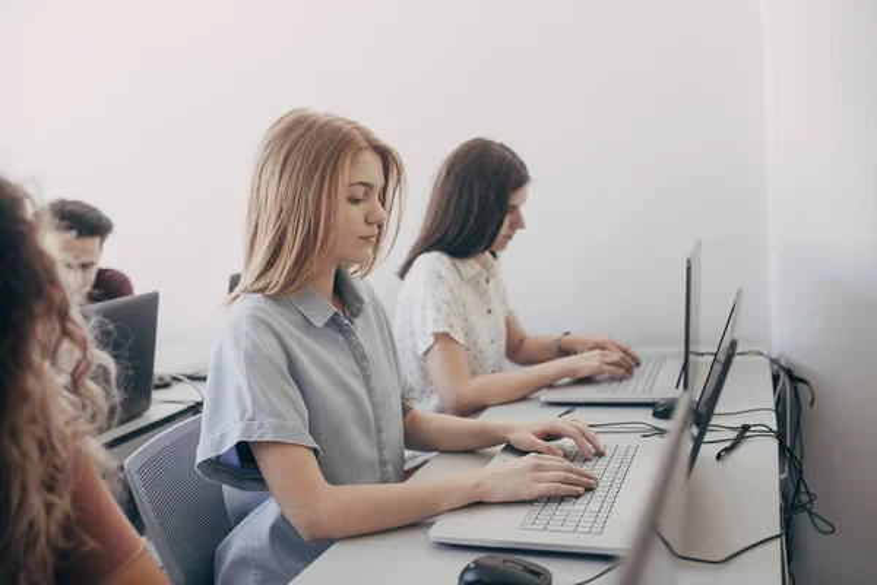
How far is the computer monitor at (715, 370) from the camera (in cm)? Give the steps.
Edge pixels: (742, 289), (689, 472)
True span ≈ 29.4 cm
Apparent span = √((742 − 689)² + (472 − 289)²) = 191 px
Focal length ≈ 870 px
Distance from the camera = focal length × true span / apparent span = 870 × 29.4 / 191 = 133.9 cm
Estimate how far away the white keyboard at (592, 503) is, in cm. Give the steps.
Edge pixels: (520, 527), (637, 446)
True span ≈ 19.8 cm
Apparent span = √((637 − 520)² + (527 − 446)²) = 142 px
Distance from the camera = focal length × true span / apparent span = 870 × 19.8 / 142 = 121.3 cm
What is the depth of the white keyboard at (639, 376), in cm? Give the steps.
Edge pixels: (604, 391), (664, 354)
True span ≈ 16.1 cm
Apparent span = √((664 − 604)² + (391 − 354)²) = 70 px
Distance from the camera = focal length × true span / apparent span = 870 × 16.1 / 70 = 200.1 cm
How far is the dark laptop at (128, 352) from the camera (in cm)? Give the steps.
Edge pixels: (115, 298), (142, 415)
True span ≈ 28.0 cm
Apparent span = √((142 − 115)² + (415 − 298)²) = 120 px
Distance from the camera = focal length × true span / apparent span = 870 × 28.0 / 120 = 203.0 cm
